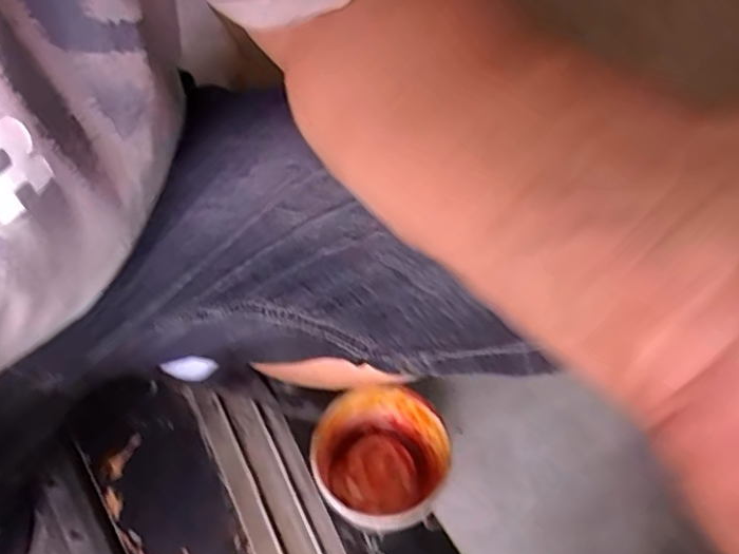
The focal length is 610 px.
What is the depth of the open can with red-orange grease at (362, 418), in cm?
57.0
